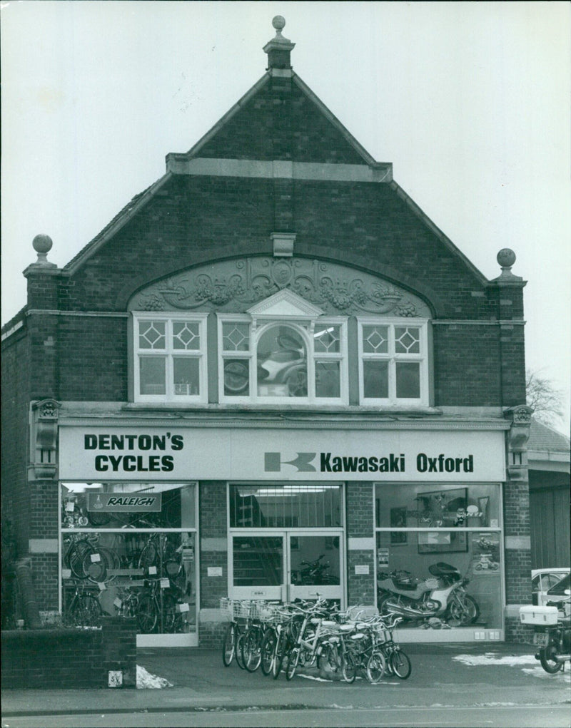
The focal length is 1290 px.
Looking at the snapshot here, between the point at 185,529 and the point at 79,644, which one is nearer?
the point at 79,644

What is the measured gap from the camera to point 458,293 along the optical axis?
1056 inches

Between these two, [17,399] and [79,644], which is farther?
[17,399]

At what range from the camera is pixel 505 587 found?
2603cm

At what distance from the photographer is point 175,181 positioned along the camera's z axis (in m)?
25.6

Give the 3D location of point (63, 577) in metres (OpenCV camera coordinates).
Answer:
(-4.16, 4.02, 24.20)

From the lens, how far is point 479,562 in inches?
1029

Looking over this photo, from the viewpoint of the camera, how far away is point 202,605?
24656mm

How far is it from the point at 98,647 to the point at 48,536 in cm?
654

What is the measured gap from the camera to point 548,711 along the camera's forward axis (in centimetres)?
1644

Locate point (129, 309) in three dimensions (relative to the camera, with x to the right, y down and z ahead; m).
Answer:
(-3.05, -1.06, 25.22)

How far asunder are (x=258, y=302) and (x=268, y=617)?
774cm

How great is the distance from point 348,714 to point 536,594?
13.6 m

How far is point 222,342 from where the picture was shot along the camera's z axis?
2547 cm

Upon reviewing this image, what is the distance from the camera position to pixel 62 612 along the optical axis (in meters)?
24.0

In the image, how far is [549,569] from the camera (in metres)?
30.7

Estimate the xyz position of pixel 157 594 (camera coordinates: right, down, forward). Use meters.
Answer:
(-2.45, 4.41, 24.67)

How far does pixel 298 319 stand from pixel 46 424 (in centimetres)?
546

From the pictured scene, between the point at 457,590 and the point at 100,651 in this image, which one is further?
the point at 457,590

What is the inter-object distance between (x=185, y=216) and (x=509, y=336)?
7.18 meters

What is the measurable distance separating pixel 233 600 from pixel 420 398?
6.35 m
